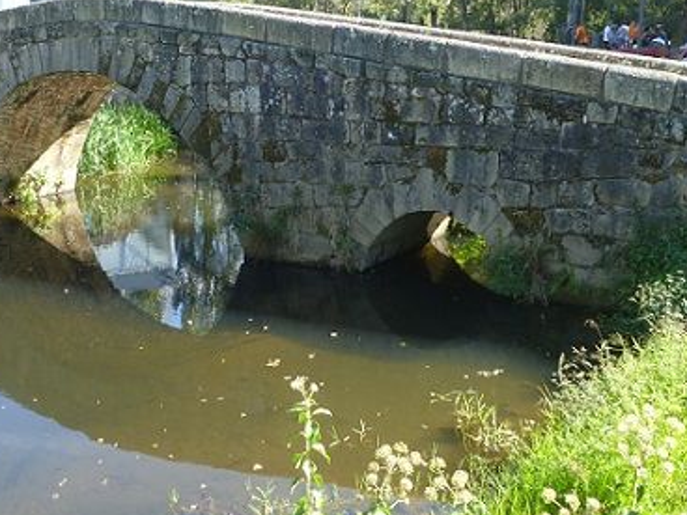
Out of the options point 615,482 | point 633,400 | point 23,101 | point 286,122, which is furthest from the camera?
point 23,101

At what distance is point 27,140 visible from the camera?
12884 millimetres

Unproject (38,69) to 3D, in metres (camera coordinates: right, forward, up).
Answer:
(-4.24, 10.68, 2.61)

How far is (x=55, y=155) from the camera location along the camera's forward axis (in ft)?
45.5

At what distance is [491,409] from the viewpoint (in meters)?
5.63

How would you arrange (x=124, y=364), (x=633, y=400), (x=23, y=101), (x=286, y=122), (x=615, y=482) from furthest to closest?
(x=23, y=101) > (x=286, y=122) > (x=124, y=364) > (x=633, y=400) > (x=615, y=482)

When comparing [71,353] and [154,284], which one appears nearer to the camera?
[71,353]

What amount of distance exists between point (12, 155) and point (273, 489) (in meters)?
9.95

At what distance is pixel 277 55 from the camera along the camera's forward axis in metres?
8.60

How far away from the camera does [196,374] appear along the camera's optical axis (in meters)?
6.60

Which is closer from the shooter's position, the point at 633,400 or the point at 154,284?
the point at 633,400

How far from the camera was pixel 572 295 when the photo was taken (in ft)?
25.3

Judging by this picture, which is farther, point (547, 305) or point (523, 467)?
point (547, 305)

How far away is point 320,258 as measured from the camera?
29.8ft

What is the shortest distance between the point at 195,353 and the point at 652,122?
434 cm

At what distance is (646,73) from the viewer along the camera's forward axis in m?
6.87

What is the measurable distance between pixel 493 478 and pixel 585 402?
2.85 feet

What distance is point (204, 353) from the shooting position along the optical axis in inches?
277

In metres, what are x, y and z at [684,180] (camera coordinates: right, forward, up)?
(2.78, 6.93, 0.65)

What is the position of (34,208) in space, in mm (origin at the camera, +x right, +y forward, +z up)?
(-5219, 13102, 826)

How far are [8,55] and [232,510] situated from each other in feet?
28.6

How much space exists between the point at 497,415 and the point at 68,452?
297 centimetres

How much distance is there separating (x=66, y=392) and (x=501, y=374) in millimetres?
3457
